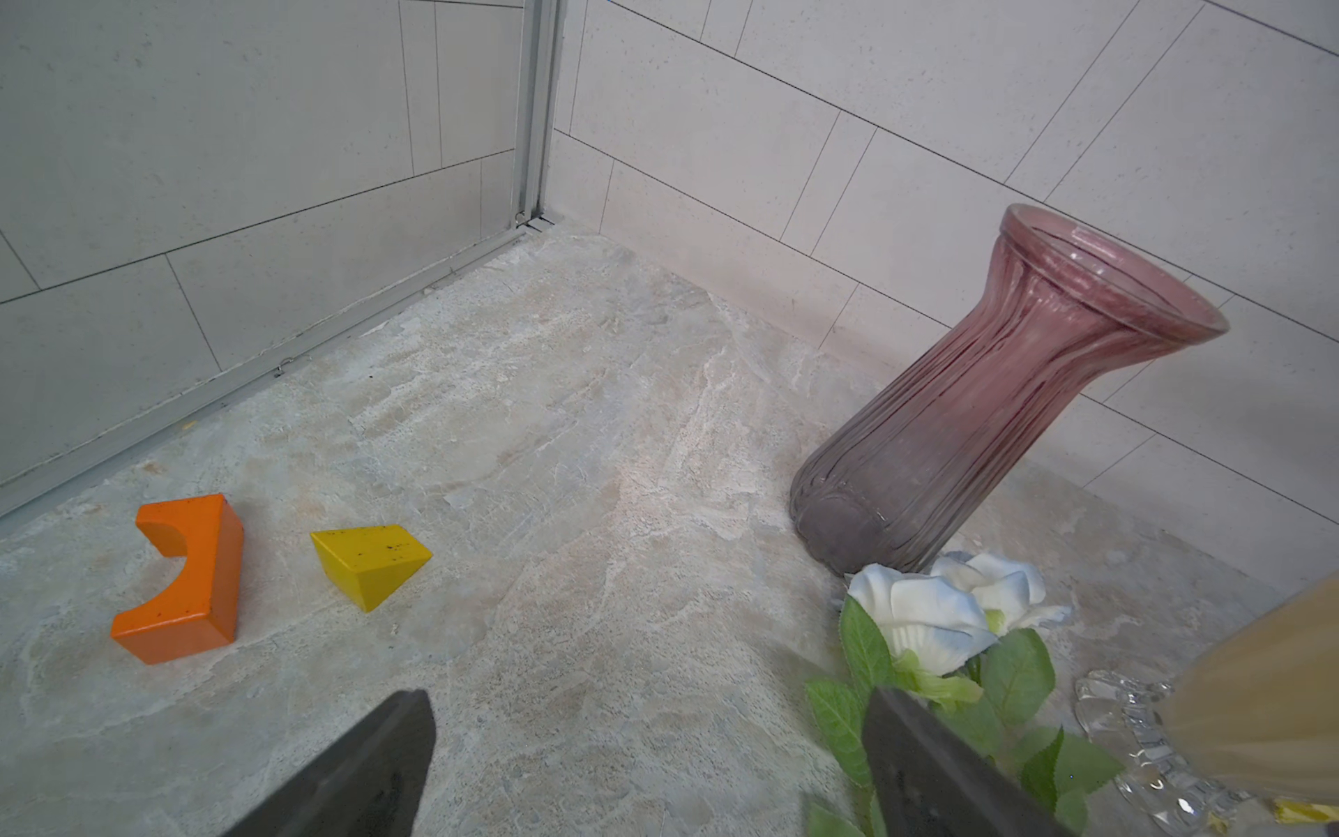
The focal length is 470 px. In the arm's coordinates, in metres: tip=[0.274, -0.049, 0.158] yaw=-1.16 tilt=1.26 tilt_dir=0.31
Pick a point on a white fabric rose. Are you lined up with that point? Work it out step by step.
White fabric rose: at (927, 617)
Spot straight below the gripper: (549, 817)
Offset right in the picture ≈ 0.189 m
Offset up in the picture ≈ 0.083 m
Picture right, in the arm's axes = (cos(yaw), sin(yaw)) = (cos(-1.16), sin(-1.16)) = (0.399, -0.917)
Picture up, in the arm's axes = (-sin(yaw), cos(yaw)) = (0.917, 0.399)
Move = offset right × picture right + offset up × picture up = 0.189 × (0.399, -0.917) + 0.083 × (0.917, 0.399) = (0.152, -0.140) m
New position = tip + move = (0.274, -0.049) + (0.152, -0.140) = (0.426, -0.189) m
Distance to move = √(0.152² + (-0.140)²) = 0.207 m
Lined up (within 0.02 m)? 0.207 ≥ 0.02, so no
